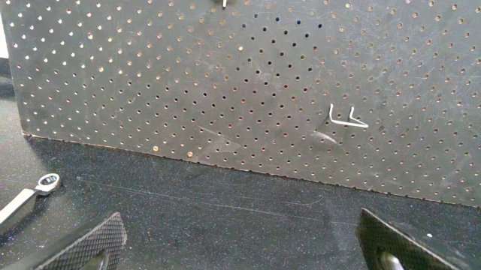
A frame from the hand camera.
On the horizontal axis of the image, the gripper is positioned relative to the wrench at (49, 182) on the right.
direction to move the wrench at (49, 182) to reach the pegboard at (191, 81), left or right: right
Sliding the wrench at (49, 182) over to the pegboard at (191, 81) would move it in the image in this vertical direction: up.
